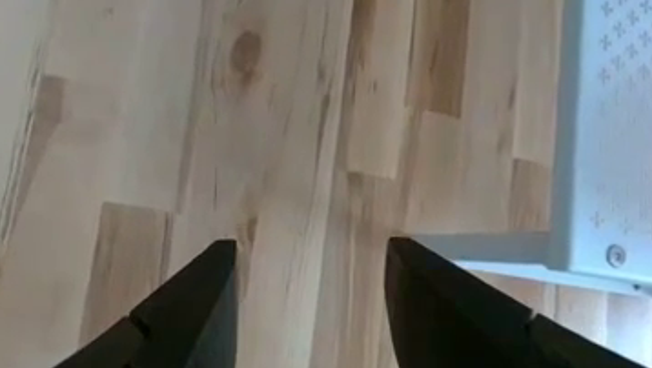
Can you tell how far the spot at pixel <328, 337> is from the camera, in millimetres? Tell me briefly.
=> Depth: 360 mm.
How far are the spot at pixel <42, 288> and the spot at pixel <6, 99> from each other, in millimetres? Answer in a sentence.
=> The distance is about 102 mm.
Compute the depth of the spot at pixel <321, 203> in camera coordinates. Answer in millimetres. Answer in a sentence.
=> It's 365 mm away.
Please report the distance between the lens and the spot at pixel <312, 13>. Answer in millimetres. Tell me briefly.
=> Looks like 374 mm.
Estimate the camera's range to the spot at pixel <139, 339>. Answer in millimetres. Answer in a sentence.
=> It's roughly 66 mm from the lens.
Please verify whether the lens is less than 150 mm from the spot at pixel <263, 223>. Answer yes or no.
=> No
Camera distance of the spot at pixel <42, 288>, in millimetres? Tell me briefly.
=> 298 mm from the camera.
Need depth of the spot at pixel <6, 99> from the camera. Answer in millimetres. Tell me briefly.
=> Looks like 297 mm.
